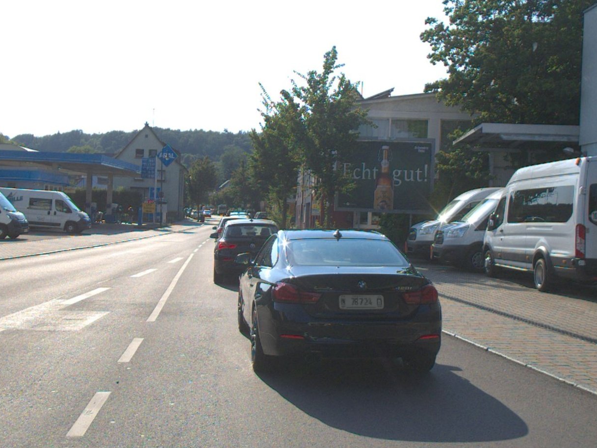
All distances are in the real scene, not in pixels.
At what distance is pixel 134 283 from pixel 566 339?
10.3 meters

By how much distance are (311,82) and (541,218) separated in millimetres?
14138

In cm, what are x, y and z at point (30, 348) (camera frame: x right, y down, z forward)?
(-309, 137, 896)

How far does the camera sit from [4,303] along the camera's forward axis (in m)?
13.6

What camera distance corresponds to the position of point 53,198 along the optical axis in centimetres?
4776

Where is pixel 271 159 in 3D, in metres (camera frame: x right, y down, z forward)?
(-1.63, -3.66, 47.17)

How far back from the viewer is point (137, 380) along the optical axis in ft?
24.2

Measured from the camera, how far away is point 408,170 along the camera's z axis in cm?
3144

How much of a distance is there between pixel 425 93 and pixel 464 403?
103 feet

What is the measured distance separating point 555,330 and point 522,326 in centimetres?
52

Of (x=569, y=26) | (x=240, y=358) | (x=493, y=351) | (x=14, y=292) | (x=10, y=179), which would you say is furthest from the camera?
(x=10, y=179)

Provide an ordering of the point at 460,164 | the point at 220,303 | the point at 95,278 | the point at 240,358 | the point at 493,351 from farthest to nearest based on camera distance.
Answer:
1. the point at 460,164
2. the point at 95,278
3. the point at 220,303
4. the point at 493,351
5. the point at 240,358

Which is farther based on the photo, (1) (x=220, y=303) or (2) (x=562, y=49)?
(2) (x=562, y=49)

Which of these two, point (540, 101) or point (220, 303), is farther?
point (540, 101)

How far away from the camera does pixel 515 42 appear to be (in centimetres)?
3090

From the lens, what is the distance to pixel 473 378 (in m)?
7.82

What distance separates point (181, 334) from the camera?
10259 millimetres

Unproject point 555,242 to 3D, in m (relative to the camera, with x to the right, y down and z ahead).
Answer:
(5.33, 0.36, 16.98)

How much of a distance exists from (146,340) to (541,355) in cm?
465

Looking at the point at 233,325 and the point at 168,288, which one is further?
the point at 168,288

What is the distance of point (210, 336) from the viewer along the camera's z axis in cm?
1011

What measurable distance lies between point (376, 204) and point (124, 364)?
2391 cm

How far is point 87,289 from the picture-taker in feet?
54.0
